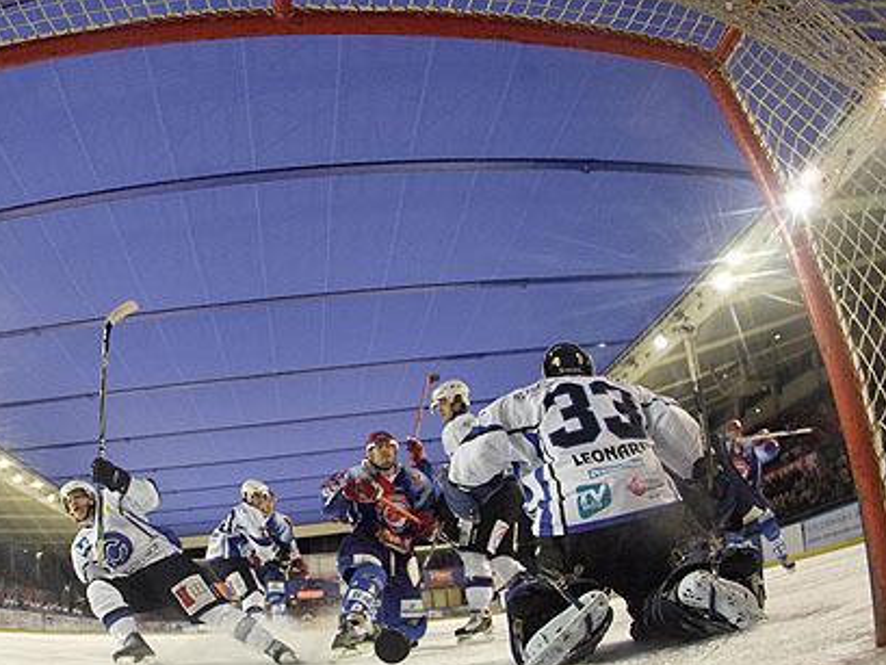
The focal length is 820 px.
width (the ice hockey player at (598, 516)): 80 cm
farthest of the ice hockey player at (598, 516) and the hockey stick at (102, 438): the hockey stick
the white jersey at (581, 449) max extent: 84 cm
